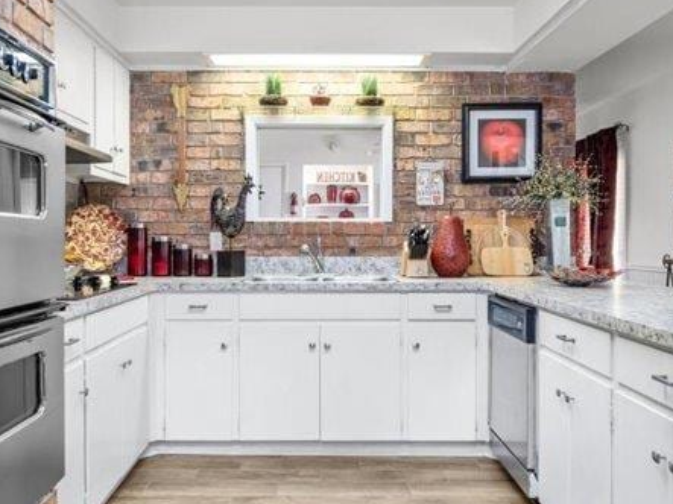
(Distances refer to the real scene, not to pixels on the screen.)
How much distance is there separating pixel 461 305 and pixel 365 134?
1.23 metres

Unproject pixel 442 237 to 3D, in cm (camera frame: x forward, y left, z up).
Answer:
(344, -60, 8)

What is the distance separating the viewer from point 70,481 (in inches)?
79.7

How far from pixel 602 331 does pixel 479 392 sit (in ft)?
4.30

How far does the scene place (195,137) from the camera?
3643 mm

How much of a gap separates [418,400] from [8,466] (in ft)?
7.01

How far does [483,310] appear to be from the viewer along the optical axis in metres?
3.08

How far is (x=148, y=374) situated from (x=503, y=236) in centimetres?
211

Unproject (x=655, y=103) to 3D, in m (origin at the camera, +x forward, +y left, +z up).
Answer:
(5.88, -3.06, 1.42)

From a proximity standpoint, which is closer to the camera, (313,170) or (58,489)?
(58,489)

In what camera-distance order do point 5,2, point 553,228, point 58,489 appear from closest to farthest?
point 5,2, point 58,489, point 553,228

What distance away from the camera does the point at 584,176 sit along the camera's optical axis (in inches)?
136

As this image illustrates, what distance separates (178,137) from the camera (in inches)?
143

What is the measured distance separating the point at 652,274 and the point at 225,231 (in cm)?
452

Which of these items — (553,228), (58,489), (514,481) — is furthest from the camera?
(553,228)

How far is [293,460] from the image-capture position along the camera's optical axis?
120 inches

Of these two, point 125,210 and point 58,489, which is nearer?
point 58,489

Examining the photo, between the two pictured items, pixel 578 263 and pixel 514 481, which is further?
pixel 578 263

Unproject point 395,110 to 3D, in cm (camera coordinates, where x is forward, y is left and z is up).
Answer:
(368, -36, 87)

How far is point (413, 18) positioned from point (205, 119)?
53.3 inches

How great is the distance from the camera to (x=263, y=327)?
307 cm

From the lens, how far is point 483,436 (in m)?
3.09

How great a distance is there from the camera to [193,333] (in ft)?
10.1
